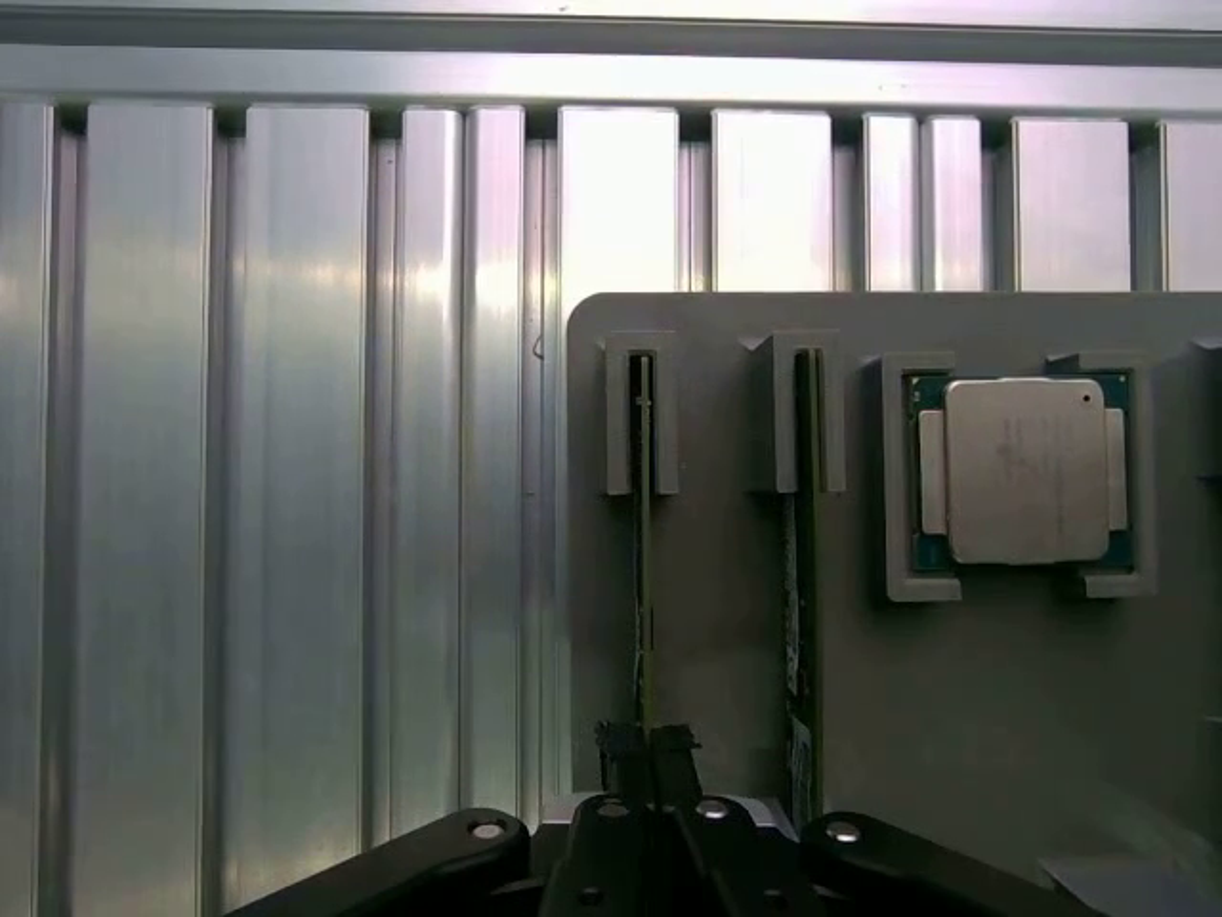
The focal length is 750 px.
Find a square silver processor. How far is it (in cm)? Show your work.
Pixel: (1024, 438)
Edge pixels: (1027, 379), (1027, 564)
Size in pixels = 564 - 379 = 185 px
Physical size: about 4.3 cm
Depth = focal length * physical size / size in pixels = 750 * 4.3 / 185 = 17.4 cm
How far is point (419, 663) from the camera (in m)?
0.19
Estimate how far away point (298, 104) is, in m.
0.19
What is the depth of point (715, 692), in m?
0.18
